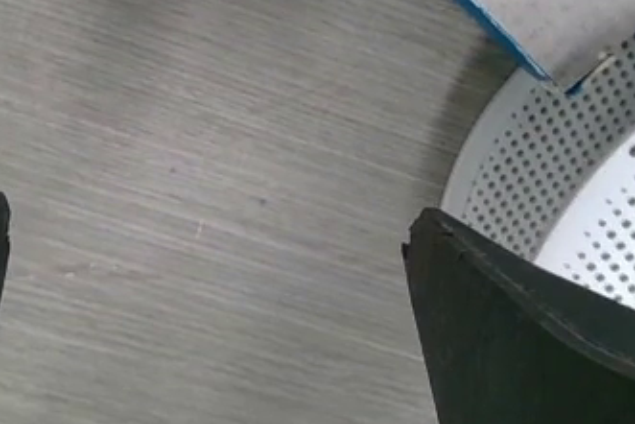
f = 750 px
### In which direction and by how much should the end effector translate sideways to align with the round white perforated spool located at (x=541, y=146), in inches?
right: 4.5 inches

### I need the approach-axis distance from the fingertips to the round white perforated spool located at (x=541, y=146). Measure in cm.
7.8 centimeters

